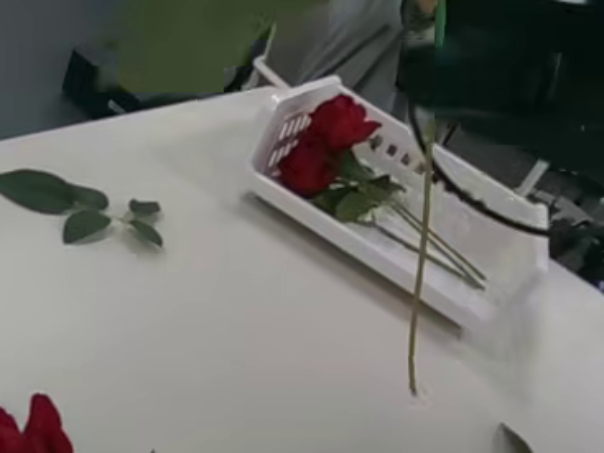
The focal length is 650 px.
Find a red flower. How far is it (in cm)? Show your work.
Pixel: (338, 124)
Opposite edges: (321, 104), (360, 143)
Apparent size = √((360 - 321)² + (143 - 104)²) = 55 px
Actual size ≈ 6.8 cm
Depth = focal length × actual size / apparent size = 650 × 6.8 / 55 = 80.4 cm
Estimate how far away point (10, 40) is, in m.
2.598
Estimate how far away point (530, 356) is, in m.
0.783
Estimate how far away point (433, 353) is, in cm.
68.3
